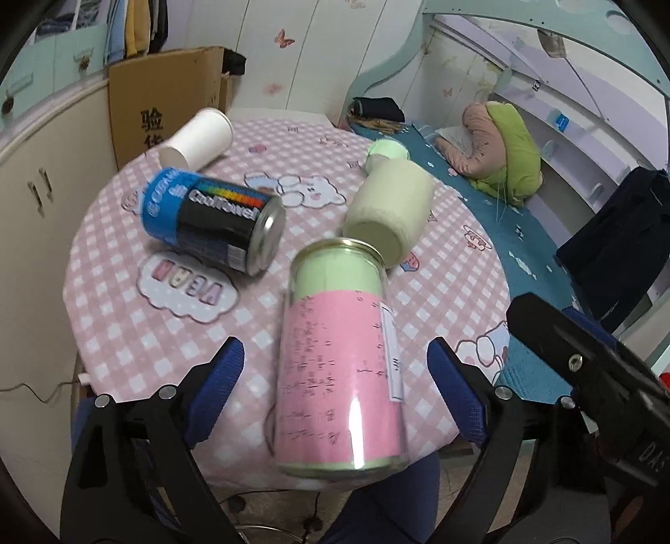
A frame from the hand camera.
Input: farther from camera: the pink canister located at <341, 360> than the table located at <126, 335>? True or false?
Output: false
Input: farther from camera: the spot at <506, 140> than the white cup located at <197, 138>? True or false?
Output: true
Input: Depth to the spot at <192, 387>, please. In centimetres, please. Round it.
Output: 7
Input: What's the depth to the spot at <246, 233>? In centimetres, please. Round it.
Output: 16
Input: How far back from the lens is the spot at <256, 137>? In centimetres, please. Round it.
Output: 37
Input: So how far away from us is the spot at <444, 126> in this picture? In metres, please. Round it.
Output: 1.70
